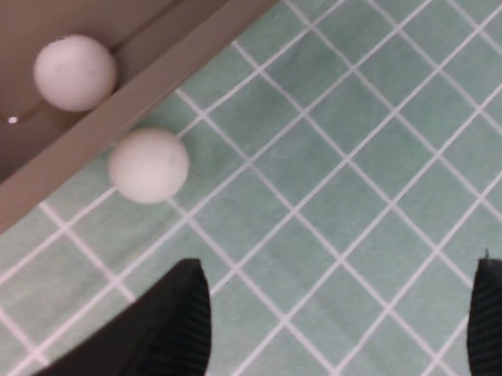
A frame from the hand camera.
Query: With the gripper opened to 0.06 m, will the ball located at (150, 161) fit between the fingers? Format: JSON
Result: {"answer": true}
